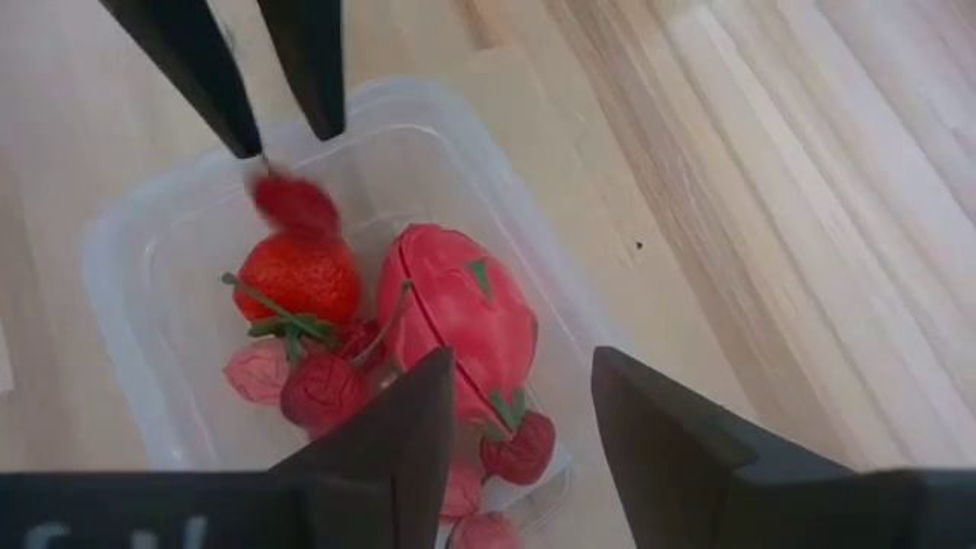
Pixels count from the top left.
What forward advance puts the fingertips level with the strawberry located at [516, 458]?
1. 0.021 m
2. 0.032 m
2
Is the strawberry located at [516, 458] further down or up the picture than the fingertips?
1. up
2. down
2
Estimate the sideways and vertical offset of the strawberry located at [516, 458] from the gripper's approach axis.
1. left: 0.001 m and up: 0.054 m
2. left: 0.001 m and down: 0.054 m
2
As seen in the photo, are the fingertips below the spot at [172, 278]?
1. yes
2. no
1
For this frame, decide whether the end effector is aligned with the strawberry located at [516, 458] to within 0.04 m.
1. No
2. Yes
1
